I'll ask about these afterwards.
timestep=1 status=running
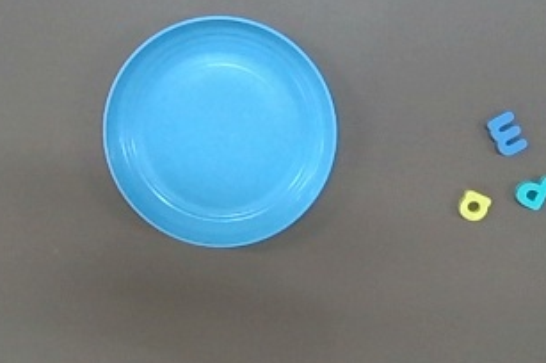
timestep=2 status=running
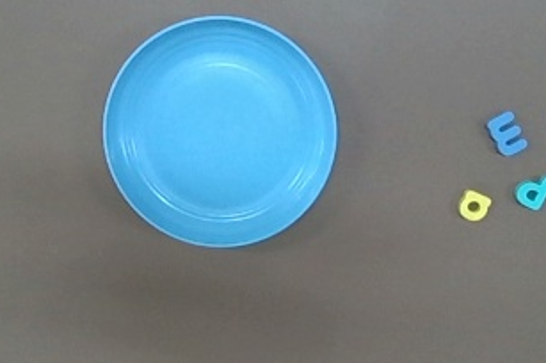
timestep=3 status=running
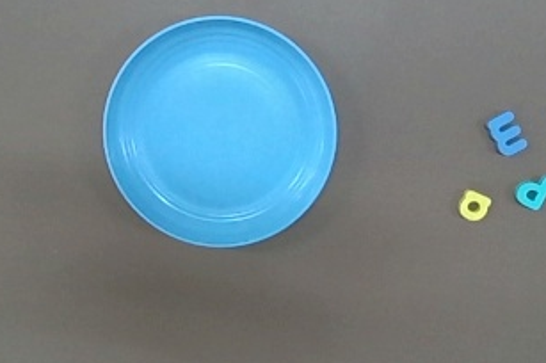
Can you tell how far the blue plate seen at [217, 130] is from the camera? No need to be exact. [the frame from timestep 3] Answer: 0.60 m from the camera.
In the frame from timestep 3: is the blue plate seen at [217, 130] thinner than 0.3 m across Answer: Yes.
